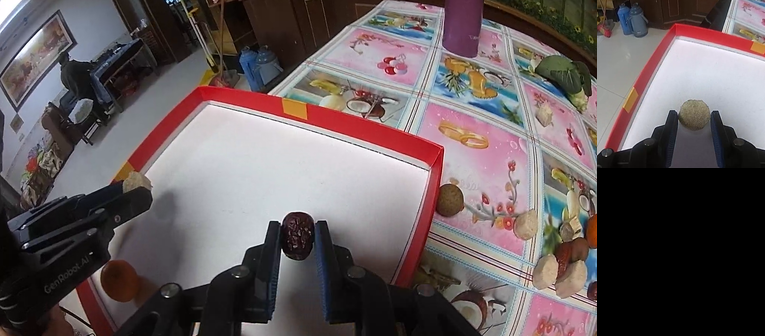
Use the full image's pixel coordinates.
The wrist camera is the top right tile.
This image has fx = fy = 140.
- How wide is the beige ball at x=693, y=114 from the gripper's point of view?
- 0.027 metres.
